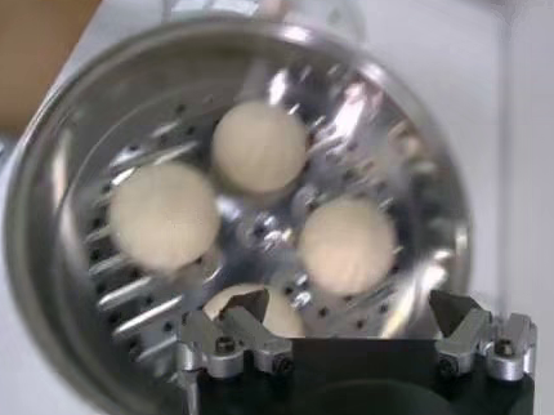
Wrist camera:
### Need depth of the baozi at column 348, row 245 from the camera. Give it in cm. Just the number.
30.5

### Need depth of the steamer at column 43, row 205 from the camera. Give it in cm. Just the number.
26.7

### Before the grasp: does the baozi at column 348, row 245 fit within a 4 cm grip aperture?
No

